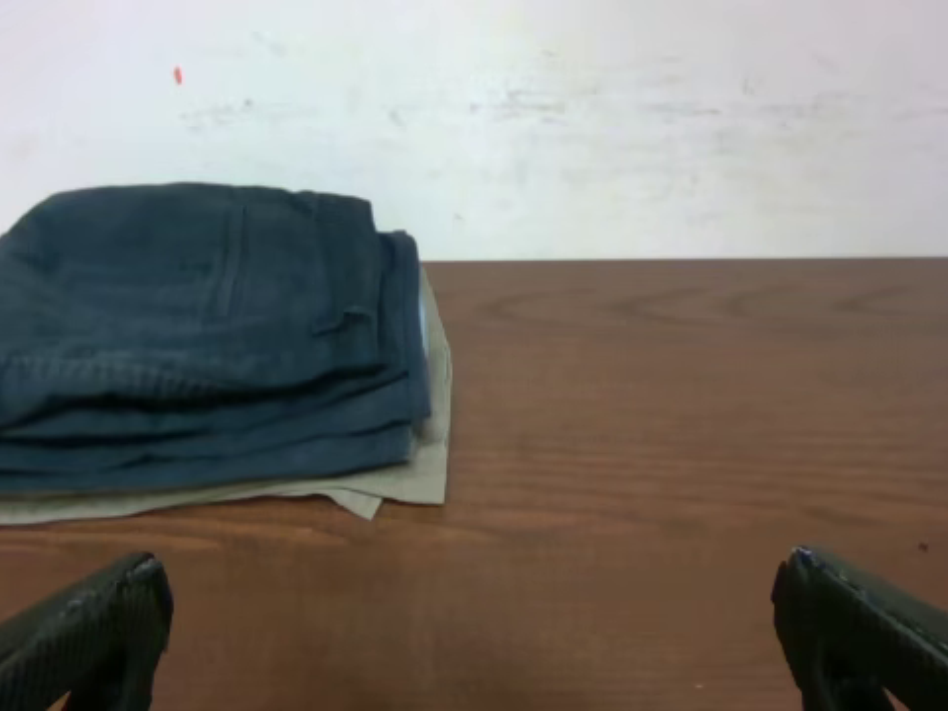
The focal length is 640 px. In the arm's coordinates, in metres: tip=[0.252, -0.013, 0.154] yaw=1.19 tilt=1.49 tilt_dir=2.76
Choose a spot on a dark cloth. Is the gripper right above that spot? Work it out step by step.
Dark cloth: at (174, 346)
Spot straight below the gripper: below the picture
Gap right in the picture ~ -0.153 m
Gap up in the picture ~ 0.221 m
Picture right, in the arm's axes = (cos(yaw), sin(yaw)) = (cos(1.19), sin(1.19)) = (0.372, 0.928)
Picture up, in the arm's axes = (-sin(yaw), cos(yaw)) = (-0.928, 0.372)
Move = gap right * picture right + gap up * picture up = -0.153 * (0.372, 0.928) + 0.221 * (-0.928, 0.372) = (-0.262, -0.060) m
Target = tip + move = (0.252, -0.013) + (-0.262, -0.060) = (-0.010, -0.073) m
Length of the move = sqrt((-0.262)**2 + (-0.060)**2) = 0.269 m
Lined up (within 0.02 m)? 0.269 >= 0.02, so no
